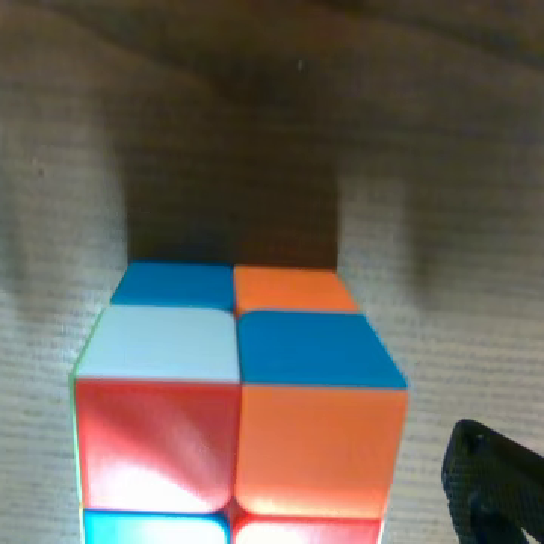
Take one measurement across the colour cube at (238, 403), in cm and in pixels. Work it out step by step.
Actual size ≈ 4.9 cm
Opposite edges: (73, 403), (405, 403)
Apparent size = 405 − 73 = 332 px
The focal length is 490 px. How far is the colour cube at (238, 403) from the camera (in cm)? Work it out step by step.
Depth = focal length × actual size ÷ apparent size = 490 × 4.9 ÷ 332 = 7.2 cm
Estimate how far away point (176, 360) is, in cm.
7.6
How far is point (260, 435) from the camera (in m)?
0.073
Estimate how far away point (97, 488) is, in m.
0.077
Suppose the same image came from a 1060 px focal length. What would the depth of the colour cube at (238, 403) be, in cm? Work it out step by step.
Depth = focal length × actual size ÷ apparent size = 1060 × 4.9 ÷ 332 = 15.6 cm
